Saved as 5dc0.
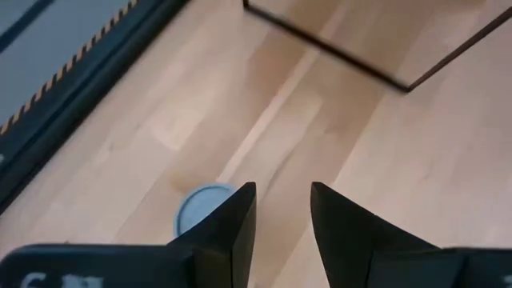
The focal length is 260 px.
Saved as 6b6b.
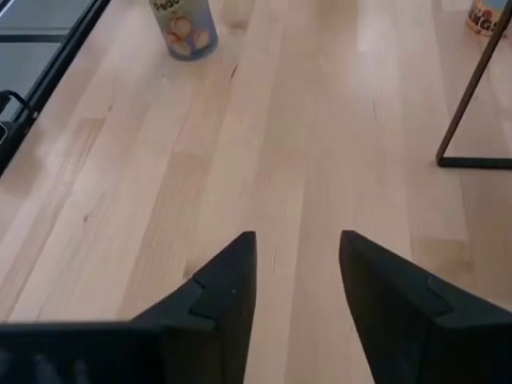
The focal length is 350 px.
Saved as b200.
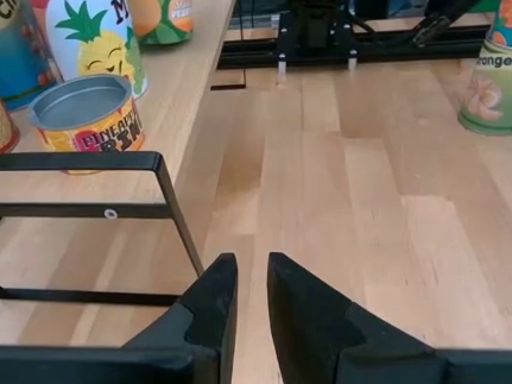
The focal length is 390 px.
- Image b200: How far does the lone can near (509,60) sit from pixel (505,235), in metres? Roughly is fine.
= 0.18
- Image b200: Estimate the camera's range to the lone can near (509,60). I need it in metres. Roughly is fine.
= 0.42
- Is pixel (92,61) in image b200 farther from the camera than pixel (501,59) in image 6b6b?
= no
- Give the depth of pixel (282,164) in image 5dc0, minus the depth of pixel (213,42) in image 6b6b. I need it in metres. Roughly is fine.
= -0.19
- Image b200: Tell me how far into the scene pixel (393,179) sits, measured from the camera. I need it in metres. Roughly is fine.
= 0.42
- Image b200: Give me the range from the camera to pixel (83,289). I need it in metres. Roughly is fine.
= 0.33
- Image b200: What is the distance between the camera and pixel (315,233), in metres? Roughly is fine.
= 0.37
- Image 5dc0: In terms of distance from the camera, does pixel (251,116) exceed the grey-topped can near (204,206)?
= yes
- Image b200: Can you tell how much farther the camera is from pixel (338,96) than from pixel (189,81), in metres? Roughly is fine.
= 0.26
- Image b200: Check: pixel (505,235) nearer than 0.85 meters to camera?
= yes
